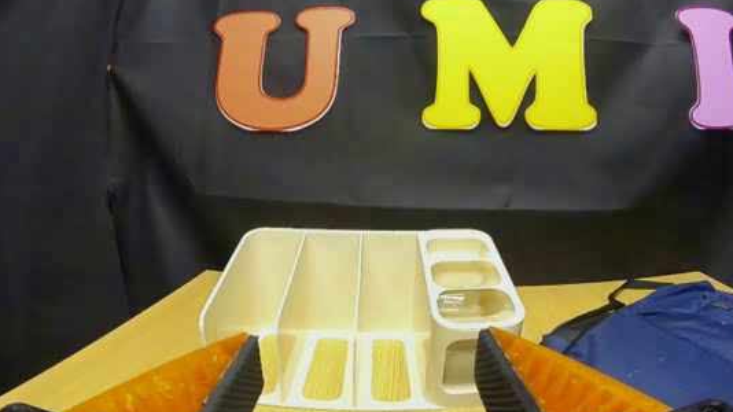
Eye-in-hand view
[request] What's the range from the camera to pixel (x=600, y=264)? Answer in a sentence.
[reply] It's roughly 797 mm from the lens.
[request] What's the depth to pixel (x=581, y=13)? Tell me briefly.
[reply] About 714 mm.
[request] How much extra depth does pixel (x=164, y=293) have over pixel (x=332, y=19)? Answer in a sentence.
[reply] My estimate is 131 mm.
